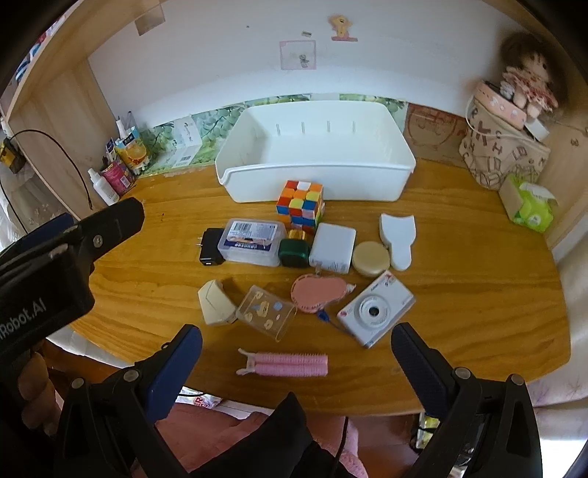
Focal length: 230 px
In terms of distance from the camera, by what margin does the spot at (324, 202) exceed the cube at (301, 202)? Answer: 6.6 centimetres
How far is the cube at (301, 202) away from the bench at (478, 294)? Answer: 30.5 centimetres
The white bin at (312, 147) farther than the bench at (478, 294) by? Answer: 18.7 centimetres
